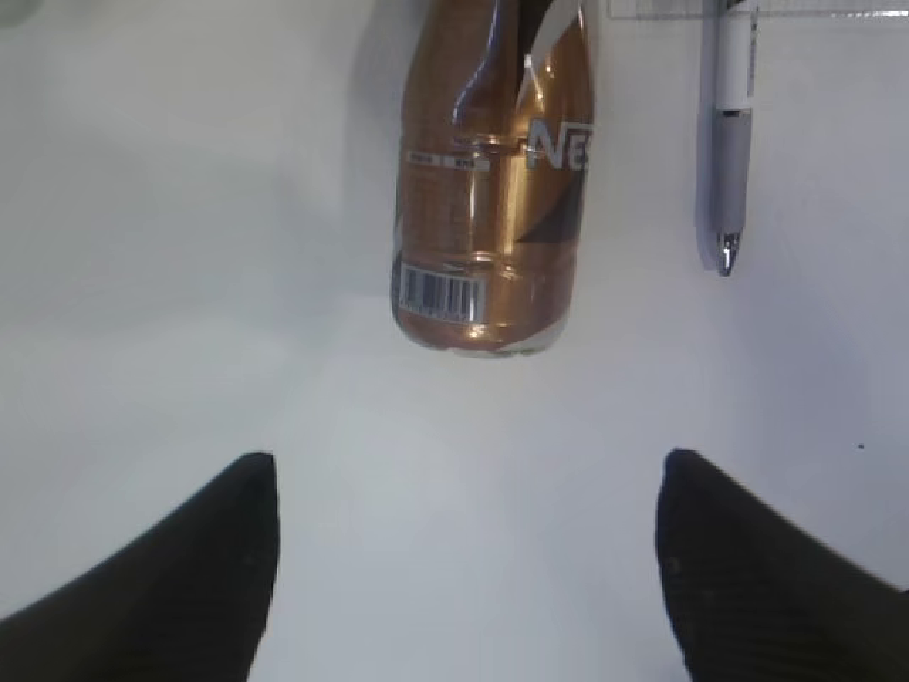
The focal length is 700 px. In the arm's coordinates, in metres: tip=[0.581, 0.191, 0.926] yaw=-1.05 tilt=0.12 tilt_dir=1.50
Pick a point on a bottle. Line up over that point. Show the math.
Bottle: at (497, 112)
Going straight down, the gripper lands at: (495, 340)
Gap right in the image ≈ -0.002 m
Gap up in the image ≈ 0.063 m
Image right, in the arm's axes = (cos(yaw), sin(yaw)) = (cos(-1.05), sin(-1.05)) = (0.498, -0.867)
Image up, in the arm's axes = (-sin(yaw), cos(yaw)) = (0.867, 0.498)
Move = gap right · image right + gap up · image up = -0.002 · (0.498, -0.867) + 0.063 · (0.867, 0.498) = (0.054, 0.033) m
New position = tip + move = (0.581, 0.191) + (0.054, 0.033) = (0.635, 0.224) m
Length of the move = √(0.054² + 0.033²) = 0.063 m
Lined up before the move (within 0.02 m)? 0.063 ≥ 0.02, so no
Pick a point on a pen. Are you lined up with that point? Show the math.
Pen: at (736, 22)
Going straight down, the gripper lands at: (495, 340)
Gap right in the image ≈ 0.070 m
Gap up in the image ≈ 0.089 m
Image right, in the arm's axes = (cos(yaw), sin(yaw)) = (cos(-1.05), sin(-1.05)) = (0.498, -0.867)
Image up, in the arm's axes = (-sin(yaw), cos(yaw)) = (0.867, 0.498)
Move = gap right · image right + gap up · image up = 0.070 · (0.498, -0.867) + 0.089 · (0.867, 0.498) = (0.112, -0.016) m
New position = tip + move = (0.581, 0.191) + (0.112, -0.016) = (0.693, 0.175) m
Length of the move = √(0.112² + (-0.016)²) = 0.113 m
Lined up (within 0.02 m)? 0.113 ≥ 0.02, so no
